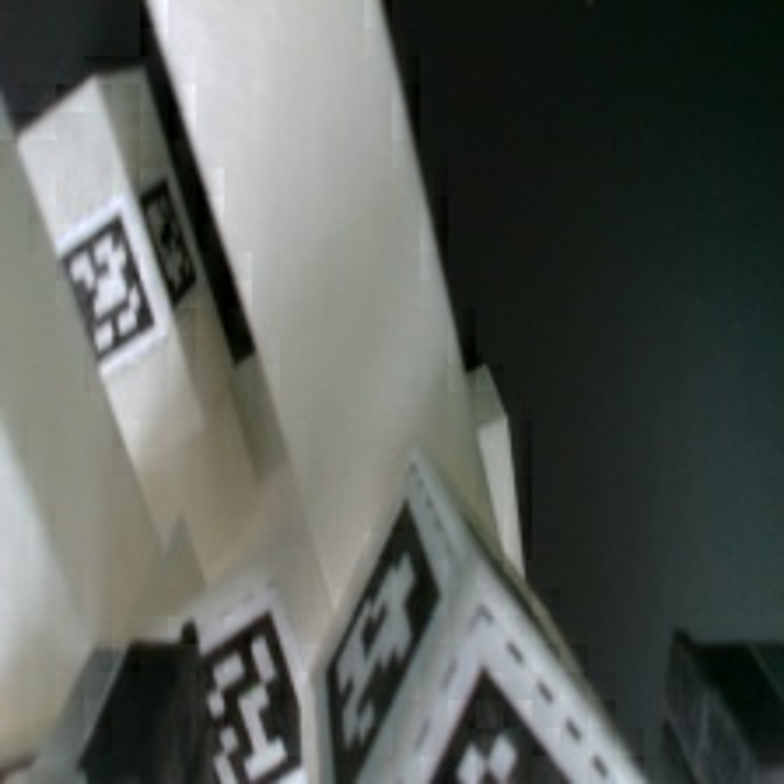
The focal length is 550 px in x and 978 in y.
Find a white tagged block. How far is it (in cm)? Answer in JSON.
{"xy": [442, 666], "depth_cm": 6.5}
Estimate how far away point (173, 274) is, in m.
0.171
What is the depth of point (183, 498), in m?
0.165
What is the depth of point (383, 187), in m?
0.090
